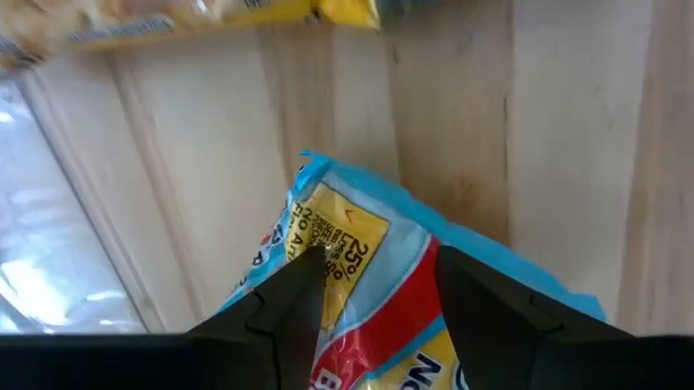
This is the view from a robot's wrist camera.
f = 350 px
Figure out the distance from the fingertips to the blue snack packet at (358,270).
About 1 cm
